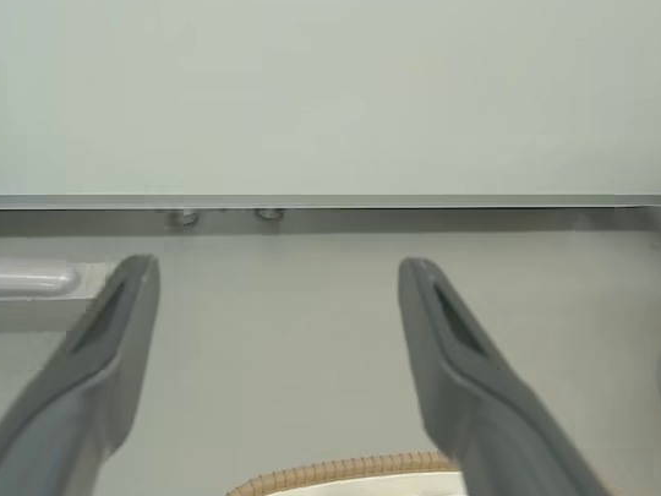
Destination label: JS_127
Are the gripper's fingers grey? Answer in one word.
Yes
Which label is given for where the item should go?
JS_127
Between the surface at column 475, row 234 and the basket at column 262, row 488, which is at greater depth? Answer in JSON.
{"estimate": "surface at column 475, row 234"}
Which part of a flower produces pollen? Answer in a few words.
The anther
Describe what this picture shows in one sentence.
Two grey gripper fingers reach over a plain grey surface, with a pale panel across the top and part of a tan-rimmed, white-lined container at the bottom.
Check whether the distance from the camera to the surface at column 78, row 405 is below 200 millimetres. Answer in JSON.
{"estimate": true}
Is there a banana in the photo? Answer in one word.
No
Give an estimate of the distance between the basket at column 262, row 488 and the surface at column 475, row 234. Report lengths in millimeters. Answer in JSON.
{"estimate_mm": 540}
